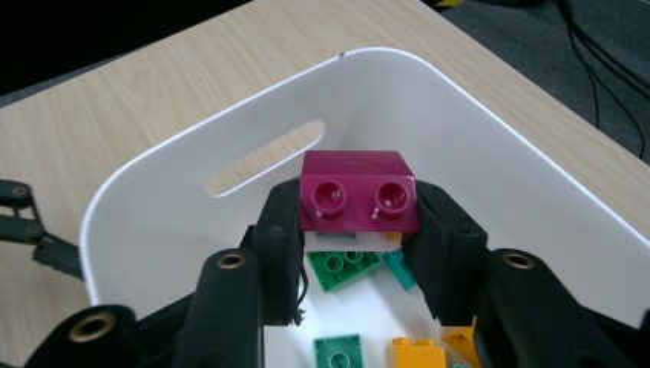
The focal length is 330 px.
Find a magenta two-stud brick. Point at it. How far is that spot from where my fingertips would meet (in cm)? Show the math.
Where the fingertips would meet: at (350, 203), depth ≈ 11.2 cm
Magenta two-stud brick: at (361, 190), depth ≈ 9.0 cm
Ahead = object depth − fingertip depth = 9.0 − 11.2 = -2.2 cm
Right of the fingertips ≈ 0.1 cm
Down from the fingertips ≈ -0.5 cm
Distance = √(ahead² + right² + down²) = √((-2.2)² + 0.1² + (-0.5)²) = 2.3 cm
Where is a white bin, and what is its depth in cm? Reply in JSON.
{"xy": [492, 161], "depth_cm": 16.9}
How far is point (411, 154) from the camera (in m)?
0.220
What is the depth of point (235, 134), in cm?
17.0
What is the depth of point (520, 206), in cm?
16.9
